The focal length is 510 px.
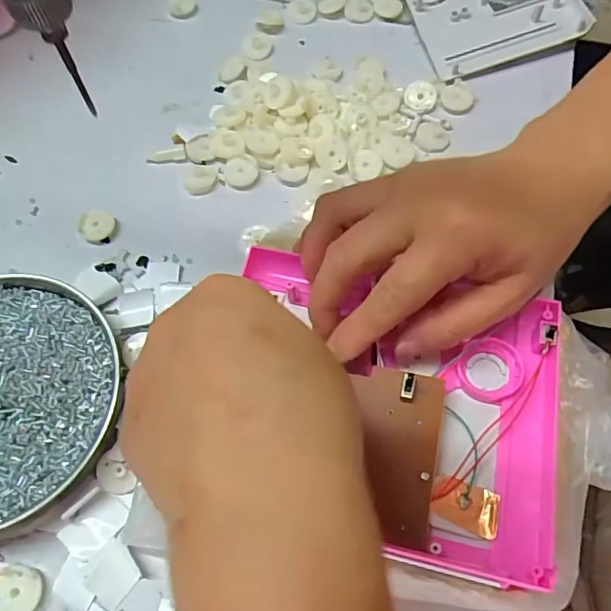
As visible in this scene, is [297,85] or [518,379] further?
[297,85]

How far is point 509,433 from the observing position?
0.24 m

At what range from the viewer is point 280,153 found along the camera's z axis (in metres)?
0.35

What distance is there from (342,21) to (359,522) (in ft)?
1.34

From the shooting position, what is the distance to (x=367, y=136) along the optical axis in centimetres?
35.7

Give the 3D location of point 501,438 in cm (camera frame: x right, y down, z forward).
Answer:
(9.0, 6.1, 23.7)

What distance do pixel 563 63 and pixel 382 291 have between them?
29.7 cm

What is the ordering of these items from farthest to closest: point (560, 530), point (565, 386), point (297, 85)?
point (297, 85)
point (565, 386)
point (560, 530)

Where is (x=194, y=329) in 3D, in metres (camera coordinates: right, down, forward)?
(-0.037, 0.008, 0.169)

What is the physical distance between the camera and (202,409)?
15.0cm

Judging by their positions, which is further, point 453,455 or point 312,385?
point 453,455

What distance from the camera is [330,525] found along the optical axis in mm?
122

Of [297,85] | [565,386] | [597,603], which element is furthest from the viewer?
[297,85]

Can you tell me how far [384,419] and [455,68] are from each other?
0.911 ft

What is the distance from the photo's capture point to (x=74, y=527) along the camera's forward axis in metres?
0.25

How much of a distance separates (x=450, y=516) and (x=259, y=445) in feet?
0.42

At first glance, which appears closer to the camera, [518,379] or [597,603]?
[518,379]

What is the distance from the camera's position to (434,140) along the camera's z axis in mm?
359

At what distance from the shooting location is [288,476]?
0.13 m

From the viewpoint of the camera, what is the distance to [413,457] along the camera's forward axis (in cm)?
23.1

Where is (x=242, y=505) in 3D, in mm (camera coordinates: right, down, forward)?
(-15, 49, 125)

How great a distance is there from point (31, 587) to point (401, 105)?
0.37 metres

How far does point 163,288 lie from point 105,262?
4.4 centimetres
